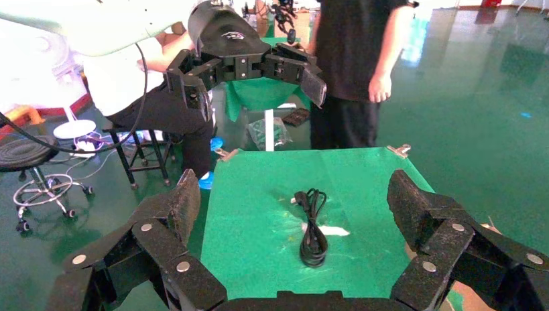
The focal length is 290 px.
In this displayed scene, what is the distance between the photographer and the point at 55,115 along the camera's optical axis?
9.504 ft

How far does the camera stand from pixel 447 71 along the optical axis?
3497mm

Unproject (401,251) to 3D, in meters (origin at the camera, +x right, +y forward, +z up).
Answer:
(0.269, 0.613, -0.202)

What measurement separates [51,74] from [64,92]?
0.607 ft

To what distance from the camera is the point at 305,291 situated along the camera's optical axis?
21.14 inches

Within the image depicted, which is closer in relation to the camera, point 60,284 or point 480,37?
point 60,284

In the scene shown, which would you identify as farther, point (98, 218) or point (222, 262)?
point (98, 218)

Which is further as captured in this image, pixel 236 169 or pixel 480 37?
pixel 480 37

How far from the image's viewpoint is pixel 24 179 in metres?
2.078

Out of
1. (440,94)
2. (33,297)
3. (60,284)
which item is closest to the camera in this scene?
(60,284)

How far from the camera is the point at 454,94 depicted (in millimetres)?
3019

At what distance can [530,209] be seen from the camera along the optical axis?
166.8 centimetres

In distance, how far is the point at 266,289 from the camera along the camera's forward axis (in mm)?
542

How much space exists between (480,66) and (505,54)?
67.2 cm

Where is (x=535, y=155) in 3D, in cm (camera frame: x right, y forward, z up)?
(190.2, 212.0, -0.3)

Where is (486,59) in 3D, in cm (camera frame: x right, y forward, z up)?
(271.4, 373.8, 122.4)

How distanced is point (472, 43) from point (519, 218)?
3623mm

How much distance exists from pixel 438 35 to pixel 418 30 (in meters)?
0.403

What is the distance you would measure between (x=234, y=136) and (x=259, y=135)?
0.228m

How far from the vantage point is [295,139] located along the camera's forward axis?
2.362 m

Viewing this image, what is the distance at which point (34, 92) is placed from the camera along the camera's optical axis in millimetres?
2623

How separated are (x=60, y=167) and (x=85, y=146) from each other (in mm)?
264

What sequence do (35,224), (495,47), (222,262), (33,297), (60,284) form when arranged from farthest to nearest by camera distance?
(495,47), (35,224), (33,297), (222,262), (60,284)
